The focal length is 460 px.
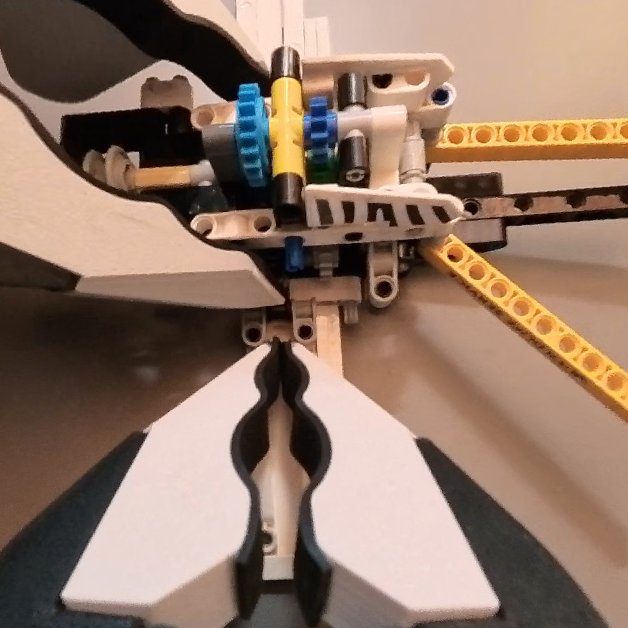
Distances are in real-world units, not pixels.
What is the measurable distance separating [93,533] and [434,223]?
105 mm

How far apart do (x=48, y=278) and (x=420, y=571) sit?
85 mm

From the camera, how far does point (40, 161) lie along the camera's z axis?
8.9cm

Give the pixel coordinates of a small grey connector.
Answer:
(277, 329)

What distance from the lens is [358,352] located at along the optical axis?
0.164 meters

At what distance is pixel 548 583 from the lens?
64mm

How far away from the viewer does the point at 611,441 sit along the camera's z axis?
0.165 metres

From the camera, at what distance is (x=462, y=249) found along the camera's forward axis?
0.142 m

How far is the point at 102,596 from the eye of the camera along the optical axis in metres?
0.057

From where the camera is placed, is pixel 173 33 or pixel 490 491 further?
pixel 490 491

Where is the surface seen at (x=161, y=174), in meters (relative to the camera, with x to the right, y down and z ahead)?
(-0.043, -0.037, 0.133)

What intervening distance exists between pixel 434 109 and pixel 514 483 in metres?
0.119

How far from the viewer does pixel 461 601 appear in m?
0.060

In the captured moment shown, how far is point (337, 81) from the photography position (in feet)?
0.420

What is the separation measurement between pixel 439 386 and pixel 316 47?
0.429 feet

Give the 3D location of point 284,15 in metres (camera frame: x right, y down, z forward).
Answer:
(-0.011, -0.099, 0.178)
